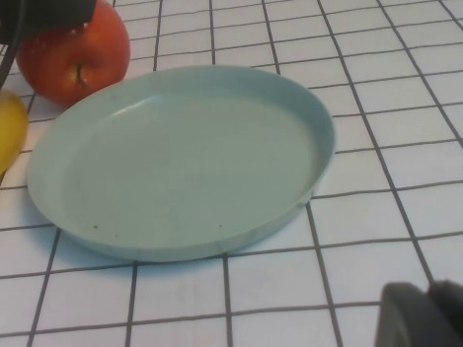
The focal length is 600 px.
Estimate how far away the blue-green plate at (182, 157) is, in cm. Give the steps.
Actual size ≈ 19.2 cm
Opposite edges: (27, 188), (335, 140)
Apparent size = √((335 - 27)² + (188 - 140)²) = 312 px
Depth = focal length · actual size / apparent size = 600 · 19.2 / 312 = 36.9 cm
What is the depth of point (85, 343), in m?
0.30
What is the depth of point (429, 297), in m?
0.11
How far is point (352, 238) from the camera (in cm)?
33.1
